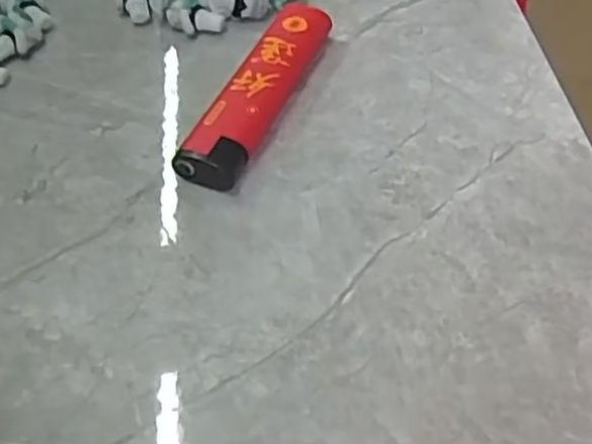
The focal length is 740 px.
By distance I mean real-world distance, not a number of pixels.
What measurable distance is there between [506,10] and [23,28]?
0.166 metres

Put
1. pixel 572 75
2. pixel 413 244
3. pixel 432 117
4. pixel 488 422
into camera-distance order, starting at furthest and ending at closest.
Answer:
1. pixel 572 75
2. pixel 432 117
3. pixel 413 244
4. pixel 488 422

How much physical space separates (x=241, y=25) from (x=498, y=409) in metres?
0.155

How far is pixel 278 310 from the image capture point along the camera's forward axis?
184mm

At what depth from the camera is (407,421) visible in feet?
0.544

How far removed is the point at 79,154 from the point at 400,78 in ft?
0.341

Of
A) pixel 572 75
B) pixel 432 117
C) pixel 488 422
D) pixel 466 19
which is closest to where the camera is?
pixel 488 422

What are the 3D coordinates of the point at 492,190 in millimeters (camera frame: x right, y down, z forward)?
(56, -9, 208)

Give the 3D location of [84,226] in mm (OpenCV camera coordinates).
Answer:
(-58, 1, 202)

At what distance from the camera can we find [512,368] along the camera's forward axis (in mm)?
173

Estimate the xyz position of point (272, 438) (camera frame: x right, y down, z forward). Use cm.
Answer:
(-0.5, 4.8, 16.4)

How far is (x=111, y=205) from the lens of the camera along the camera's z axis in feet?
0.677

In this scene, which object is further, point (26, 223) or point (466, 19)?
point (466, 19)

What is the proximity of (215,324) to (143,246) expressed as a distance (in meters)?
0.032

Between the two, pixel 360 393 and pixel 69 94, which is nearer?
pixel 360 393

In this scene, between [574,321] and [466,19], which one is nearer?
[574,321]

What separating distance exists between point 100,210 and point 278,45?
0.077m

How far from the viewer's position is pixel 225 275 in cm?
19.1

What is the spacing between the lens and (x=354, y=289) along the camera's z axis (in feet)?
0.617

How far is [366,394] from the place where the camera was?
0.170 meters

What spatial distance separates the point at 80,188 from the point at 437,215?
3.99 inches

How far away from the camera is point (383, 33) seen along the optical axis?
0.828 feet

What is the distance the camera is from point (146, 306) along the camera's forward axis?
0.609 ft
